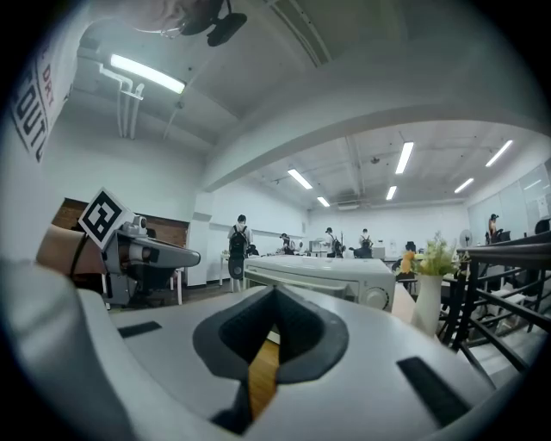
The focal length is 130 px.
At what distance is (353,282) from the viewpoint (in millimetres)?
227

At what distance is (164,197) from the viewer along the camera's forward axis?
1.953 meters

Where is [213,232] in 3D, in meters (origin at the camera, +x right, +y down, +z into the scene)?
(-1.542, 0.277, 2.811)

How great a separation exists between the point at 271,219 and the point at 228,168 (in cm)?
255.2

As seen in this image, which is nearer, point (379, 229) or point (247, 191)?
point (247, 191)

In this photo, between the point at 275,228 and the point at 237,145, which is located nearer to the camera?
the point at 237,145

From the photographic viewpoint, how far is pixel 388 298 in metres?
0.179

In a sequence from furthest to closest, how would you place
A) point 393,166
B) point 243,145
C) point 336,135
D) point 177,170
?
point 393,166
point 177,170
point 243,145
point 336,135

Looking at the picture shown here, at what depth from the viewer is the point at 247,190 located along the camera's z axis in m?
3.554

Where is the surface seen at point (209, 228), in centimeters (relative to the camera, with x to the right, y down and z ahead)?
(-160.8, 17.3, 273.1)

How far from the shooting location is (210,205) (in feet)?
8.300

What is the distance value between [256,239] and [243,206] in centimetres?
106.1

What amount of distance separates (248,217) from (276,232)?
1282 millimetres

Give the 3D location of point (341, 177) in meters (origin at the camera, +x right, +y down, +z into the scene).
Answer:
(2.103, -1.487, 4.071)

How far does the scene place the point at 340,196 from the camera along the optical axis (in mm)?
5345

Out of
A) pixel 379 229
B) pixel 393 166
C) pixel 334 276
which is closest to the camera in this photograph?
pixel 334 276

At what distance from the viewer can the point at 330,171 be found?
3775 millimetres

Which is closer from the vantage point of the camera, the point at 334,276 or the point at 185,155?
the point at 334,276

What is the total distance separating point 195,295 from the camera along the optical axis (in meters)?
1.984

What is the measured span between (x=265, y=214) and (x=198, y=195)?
2128mm

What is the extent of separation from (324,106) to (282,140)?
0.586 meters

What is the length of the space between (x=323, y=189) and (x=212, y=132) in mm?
4207

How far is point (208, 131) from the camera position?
2175 millimetres
